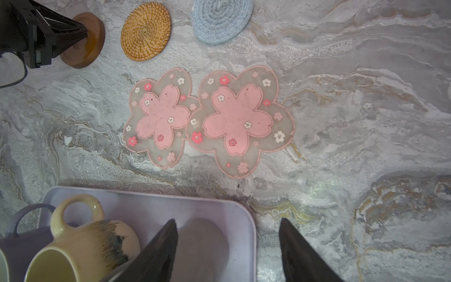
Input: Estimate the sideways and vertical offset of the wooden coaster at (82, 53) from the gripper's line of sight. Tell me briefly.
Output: Move the gripper 0.284 metres left and 0.085 metres up.
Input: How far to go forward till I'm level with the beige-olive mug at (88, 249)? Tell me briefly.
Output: It's 0.043 metres.
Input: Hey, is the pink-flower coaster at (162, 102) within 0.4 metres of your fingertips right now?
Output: Yes
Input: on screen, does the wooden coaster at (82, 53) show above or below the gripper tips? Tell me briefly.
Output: The wooden coaster at (82, 53) appears above the gripper tips in the photo.
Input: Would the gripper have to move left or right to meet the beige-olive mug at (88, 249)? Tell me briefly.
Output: That's left.
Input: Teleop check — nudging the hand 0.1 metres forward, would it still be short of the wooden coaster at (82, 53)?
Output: Yes
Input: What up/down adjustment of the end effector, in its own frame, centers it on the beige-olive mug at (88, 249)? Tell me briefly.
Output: You'd move 0.093 metres down.
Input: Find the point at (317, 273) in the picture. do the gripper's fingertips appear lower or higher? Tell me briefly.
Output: The gripper's fingertips are higher in the picture.
